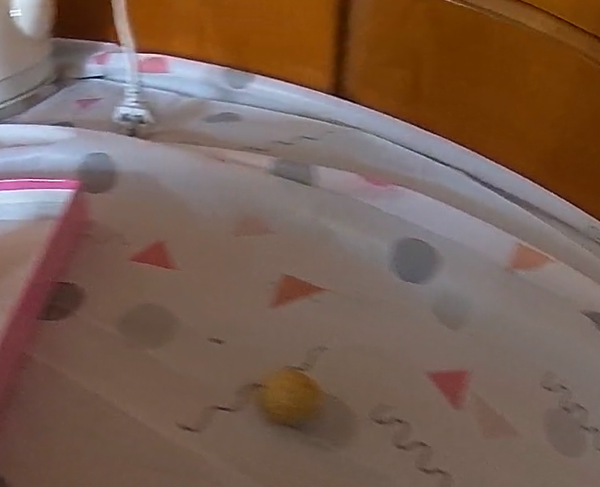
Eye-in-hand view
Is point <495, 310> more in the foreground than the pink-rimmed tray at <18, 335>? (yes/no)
no
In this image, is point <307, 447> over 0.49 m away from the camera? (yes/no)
no
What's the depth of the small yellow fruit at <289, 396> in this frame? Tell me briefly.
About 0.216 m.
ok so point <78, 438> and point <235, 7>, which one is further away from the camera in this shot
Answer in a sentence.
The farther one is point <235, 7>.
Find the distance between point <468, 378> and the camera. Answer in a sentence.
It's roughly 0.267 m from the lens.
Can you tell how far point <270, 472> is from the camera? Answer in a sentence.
I'd say 0.205 m.
